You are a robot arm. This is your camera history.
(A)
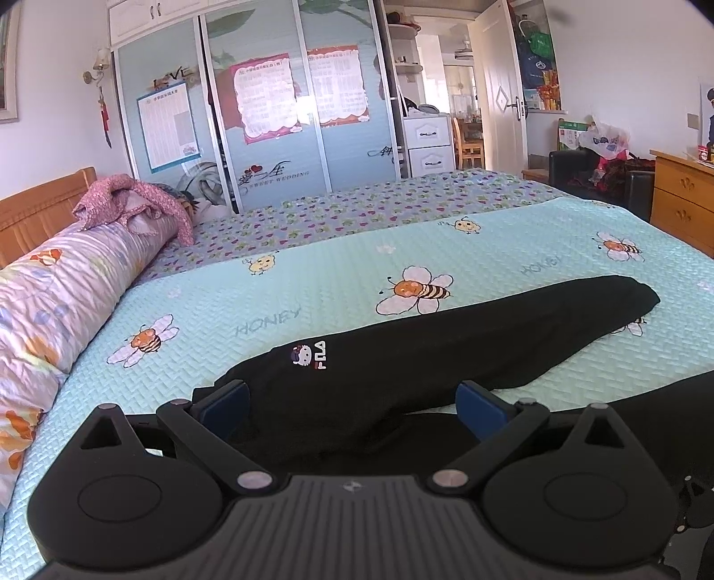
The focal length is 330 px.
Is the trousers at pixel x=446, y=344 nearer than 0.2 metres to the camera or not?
no
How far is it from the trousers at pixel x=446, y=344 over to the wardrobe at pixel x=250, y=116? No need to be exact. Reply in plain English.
Straight-line distance, the trousers at pixel x=446, y=344 to the wardrobe at pixel x=250, y=116: 2.2 metres.
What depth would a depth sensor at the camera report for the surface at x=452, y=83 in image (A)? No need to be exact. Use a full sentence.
From the look of it, the surface at x=452, y=83 in image (A) is 2.8 metres from the camera.
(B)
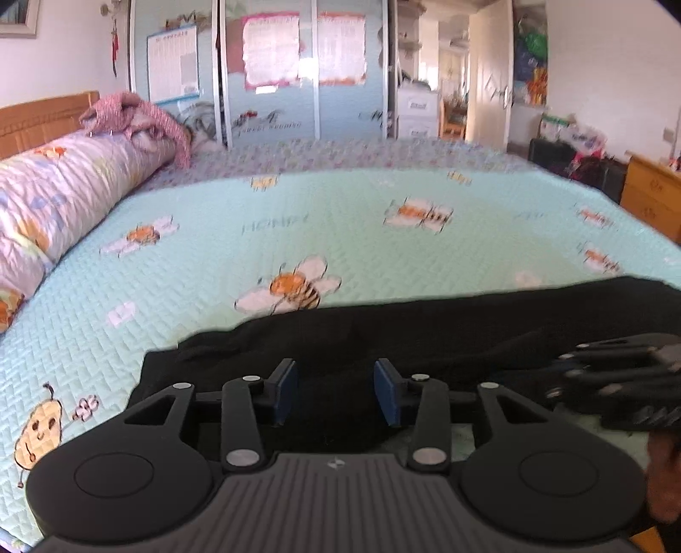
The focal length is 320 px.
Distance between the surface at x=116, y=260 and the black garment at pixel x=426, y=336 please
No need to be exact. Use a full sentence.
The vector from the surface at x=116, y=260 to the black garment at pixel x=426, y=336 has a length of 0.5 metres.
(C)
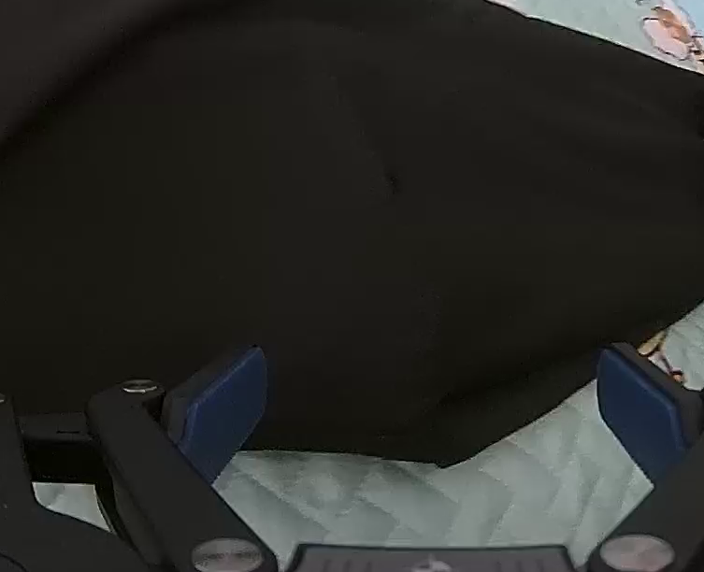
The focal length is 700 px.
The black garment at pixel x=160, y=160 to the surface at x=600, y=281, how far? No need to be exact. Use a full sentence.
In the real scene, the black garment at pixel x=160, y=160 and the surface at x=600, y=281 are separated by 0.2 metres, point to point.
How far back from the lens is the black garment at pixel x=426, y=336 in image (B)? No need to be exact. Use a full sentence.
The image puts the black garment at pixel x=426, y=336 in image (B) at a depth of 0.3 metres.
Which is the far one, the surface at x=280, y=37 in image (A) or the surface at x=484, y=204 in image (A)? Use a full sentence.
From the camera's viewpoint, the farther of the surface at x=280, y=37 in image (A) and the surface at x=484, y=204 in image (A) is the surface at x=280, y=37 in image (A).
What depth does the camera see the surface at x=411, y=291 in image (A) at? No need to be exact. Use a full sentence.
Measured from the camera, the surface at x=411, y=291 in image (A) is 0.6 metres away.
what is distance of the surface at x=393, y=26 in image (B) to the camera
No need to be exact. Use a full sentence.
The z-distance from the camera to the surface at x=393, y=26 in image (B) is 1.8 metres.
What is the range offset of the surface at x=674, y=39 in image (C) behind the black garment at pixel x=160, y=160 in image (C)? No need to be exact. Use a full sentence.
Taking the black garment at pixel x=160, y=160 in image (C) as the reference, the surface at x=674, y=39 in image (C) is farther away by 0.3 metres.
